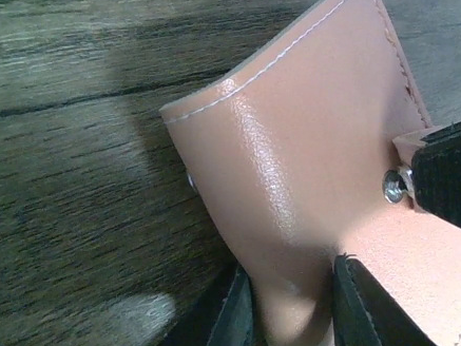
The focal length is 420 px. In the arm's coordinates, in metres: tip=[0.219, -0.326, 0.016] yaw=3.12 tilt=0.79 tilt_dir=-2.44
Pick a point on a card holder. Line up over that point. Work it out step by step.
Card holder: at (296, 141)
Spot straight below the gripper: (292, 285)
Offset right in the image ≈ -0.004 m
Offset up in the image ≈ 0.032 m
Image right, in the arm's axes = (cos(yaw), sin(yaw)) = (cos(3.12), sin(3.12)) = (-1.000, 0.022)
Image up, in the arm's axes = (-sin(yaw), cos(yaw)) = (-0.022, -1.000)
Move = offset right × image right + offset up × image up = -0.004 × (-1.000, 0.022) + 0.032 × (-0.022, -1.000) = (0.003, -0.032) m
New position = tip + move = (0.219, -0.326) + (0.003, -0.032) = (0.222, -0.358) m
Length of the move = √(0.003² + (-0.032)²) = 0.032 m
Lined up already (within 0.02 m)? 0.032 ≥ 0.02, so no
